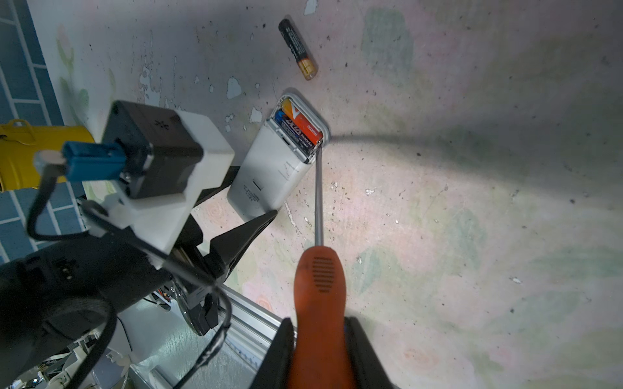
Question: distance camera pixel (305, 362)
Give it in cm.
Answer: 6.7 centimeters, roughly.

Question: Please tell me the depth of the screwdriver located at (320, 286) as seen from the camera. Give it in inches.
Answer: I'd say 3.3 inches.

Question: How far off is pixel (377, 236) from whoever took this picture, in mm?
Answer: I'd say 189 millimeters.

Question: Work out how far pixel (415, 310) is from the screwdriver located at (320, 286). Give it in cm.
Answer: Estimated: 14.8 centimeters.

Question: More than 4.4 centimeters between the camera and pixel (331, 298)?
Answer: Yep.

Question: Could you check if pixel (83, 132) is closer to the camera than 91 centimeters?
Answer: Yep.

